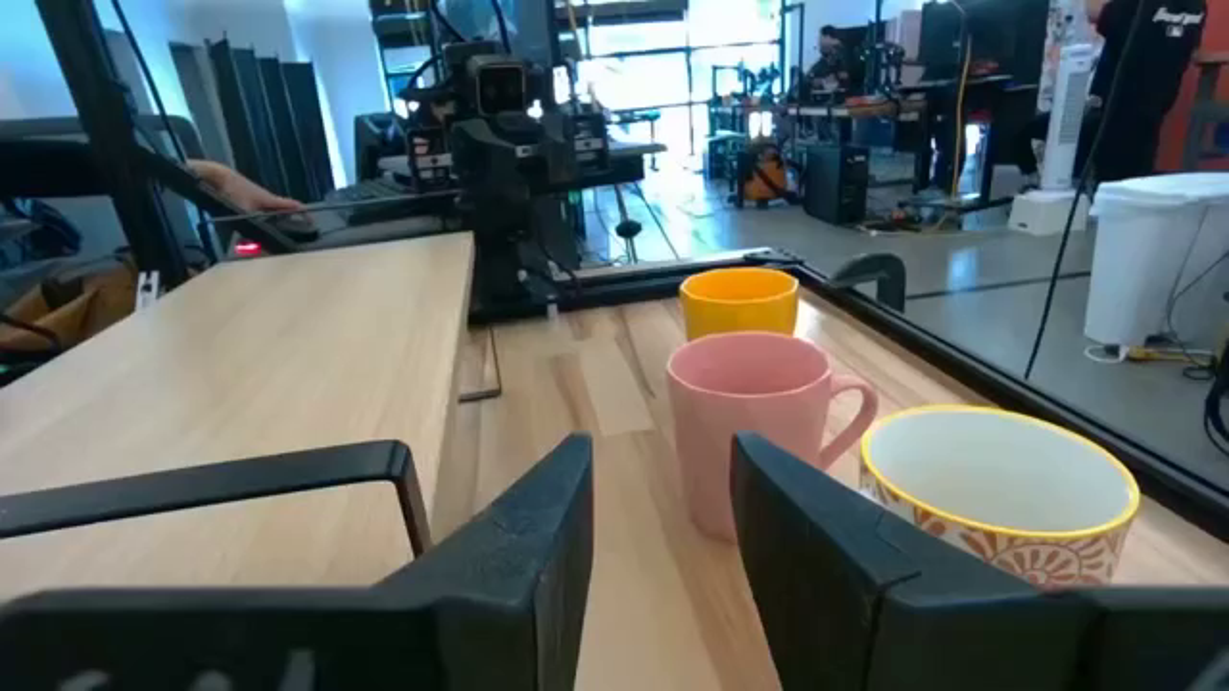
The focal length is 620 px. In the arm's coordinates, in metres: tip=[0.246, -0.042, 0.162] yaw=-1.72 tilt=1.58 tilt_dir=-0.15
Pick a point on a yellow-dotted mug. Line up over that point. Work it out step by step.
Yellow-dotted mug: pixel (722, 308)
Where the gripper would land: below the image
Gap right in the image ~ 0.067 m
Gap up in the image ~ 0.330 m
Image right, in the arm's axes = (cos(yaw), sin(yaw)) = (cos(-1.72), sin(-1.72)) = (-0.149, -0.989)
Image up, in the arm's axes = (-sin(yaw), cos(yaw)) = (0.989, -0.149)
Move = gap right * image right + gap up * image up = 0.067 * (-0.149, -0.989) + 0.330 * (0.989, -0.149) = (0.316, -0.115) m
New position = tip + move = (0.246, -0.042) + (0.316, -0.115) = (0.562, -0.157) m
Length of the move = sqrt(0.316**2 + (-0.115)**2) = 0.336 m
Lined up before moving (within 0.02 m)? 0.336 >= 0.02, so no
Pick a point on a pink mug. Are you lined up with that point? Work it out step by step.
Pink mug: pixel (757, 377)
Where the gripper would land: below the image
Gap right in the image ~ 0.075 m
Gap up in the image ~ 0.258 m
Image right, in the arm's axes = (cos(yaw), sin(yaw)) = (cos(-1.72), sin(-1.72)) = (-0.149, -0.989)
Image up, in the arm's axes = (-sin(yaw), cos(yaw)) = (0.989, -0.149)
Move = gap right * image right + gap up * image up = 0.075 * (-0.149, -0.989) + 0.258 * (0.989, -0.149) = (0.244, -0.113) m
New position = tip + move = (0.246, -0.042) + (0.244, -0.113) = (0.490, -0.155) m
Length of the move = sqrt(0.244**2 + (-0.113)**2) = 0.269 m
Lined up (within 0.02 m)? 0.269 >= 0.02, so no
